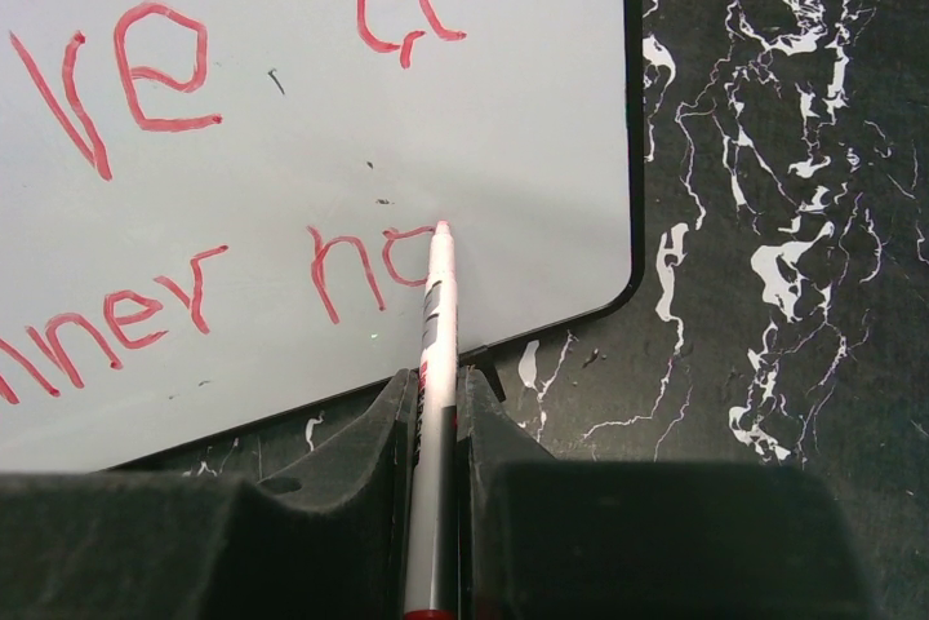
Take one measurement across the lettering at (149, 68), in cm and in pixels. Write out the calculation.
True size ≈ 2.3 cm
Opposite edges: (118, 74), (206, 60)
Size in the image = √((206 − 118)² + (74 − 60)²) = 89 px
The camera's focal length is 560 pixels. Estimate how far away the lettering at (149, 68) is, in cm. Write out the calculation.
Depth = focal length × true size / size in the image = 560 × 2.3 / 89 = 14.5 cm
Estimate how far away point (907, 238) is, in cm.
27.6
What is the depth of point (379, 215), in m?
0.189
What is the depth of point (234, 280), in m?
0.191
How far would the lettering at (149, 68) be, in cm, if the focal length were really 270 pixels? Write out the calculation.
Depth = focal length × true size / size in the image = 270 × 2.3 / 89 = 7.0 cm
